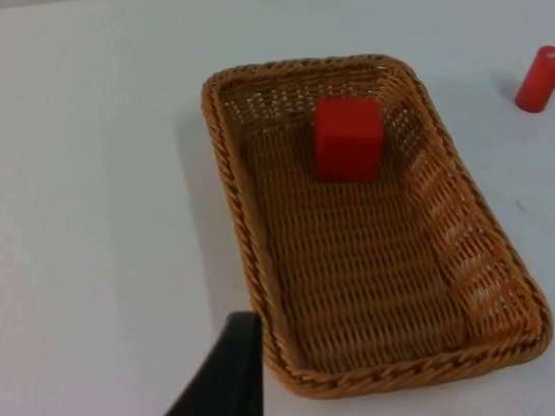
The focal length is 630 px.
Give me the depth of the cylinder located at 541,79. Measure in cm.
approx. 58.7 cm
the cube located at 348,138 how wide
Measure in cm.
approx. 5.4 cm
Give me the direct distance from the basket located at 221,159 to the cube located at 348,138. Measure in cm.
approx. 10.0 cm
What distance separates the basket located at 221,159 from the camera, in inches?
approx. 18.6 in
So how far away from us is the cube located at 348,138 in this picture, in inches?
approx. 19.2 in
